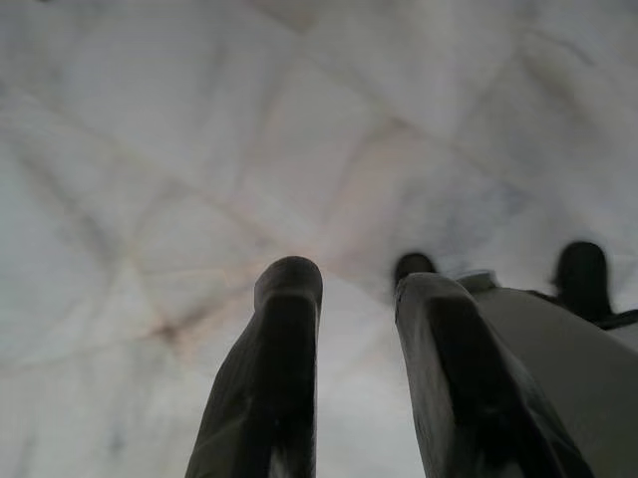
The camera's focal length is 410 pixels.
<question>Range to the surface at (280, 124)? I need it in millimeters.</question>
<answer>629 mm</answer>
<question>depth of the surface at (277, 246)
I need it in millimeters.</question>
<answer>640 mm</answer>
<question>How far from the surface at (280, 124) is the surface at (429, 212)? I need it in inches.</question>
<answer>10.5 in</answer>
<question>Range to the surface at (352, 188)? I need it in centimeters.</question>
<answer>62.3 cm</answer>
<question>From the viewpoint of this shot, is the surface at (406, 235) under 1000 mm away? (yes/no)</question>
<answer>Yes</answer>
